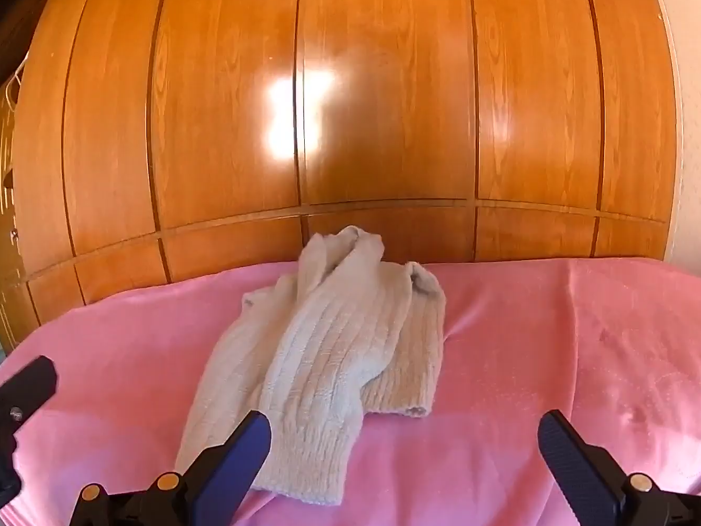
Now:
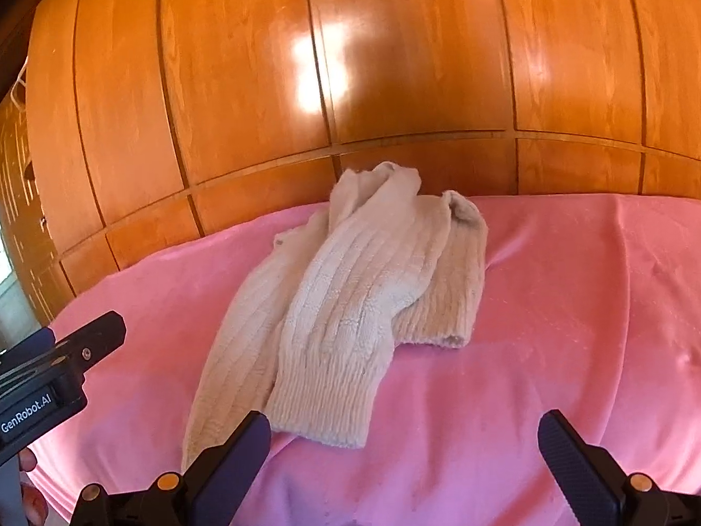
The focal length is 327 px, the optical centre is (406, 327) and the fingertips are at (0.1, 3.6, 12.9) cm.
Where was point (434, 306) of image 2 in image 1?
[398, 378]
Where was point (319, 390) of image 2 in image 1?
[297, 454]
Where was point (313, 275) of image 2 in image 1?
[288, 344]
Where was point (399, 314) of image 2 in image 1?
[366, 385]
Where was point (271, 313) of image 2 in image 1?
[246, 377]
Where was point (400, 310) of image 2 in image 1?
[367, 382]
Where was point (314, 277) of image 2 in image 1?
[288, 346]
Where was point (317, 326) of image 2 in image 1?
[293, 394]
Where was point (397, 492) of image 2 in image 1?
out of view
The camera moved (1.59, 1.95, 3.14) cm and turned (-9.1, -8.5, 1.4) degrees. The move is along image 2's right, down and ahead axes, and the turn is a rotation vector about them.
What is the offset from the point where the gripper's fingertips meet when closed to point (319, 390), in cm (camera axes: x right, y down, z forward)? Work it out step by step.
Same point in image 1: (297, 454)
Lens distortion: too large to triangulate
Estimated depth ~ 24.0 cm
Right of the camera ~ -6.6 cm
Down from the camera ~ 4.8 cm
From the fingertips = (right, down, depth) - fingertips = (-6.6, 4.8, 24.0) - (0.1, 3.6, 12.9) = (-6.7, 1.2, 11.1) cm
Would the fingertips close on that exact spot? no
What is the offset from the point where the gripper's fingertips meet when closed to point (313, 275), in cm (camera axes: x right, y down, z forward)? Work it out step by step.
Same point in image 1: (288, 344)
Lens distortion: too large to triangulate
Estimated depth ~ 31.2 cm
Right of the camera ~ -9.1 cm
Down from the camera ~ -5.1 cm
From the fingertips = (right, down, depth) - fingertips = (-9.1, -5.1, 31.2) - (0.1, 3.6, 12.9) = (-9.2, -8.7, 18.3) cm
Would the fingertips close on that exact spot? no
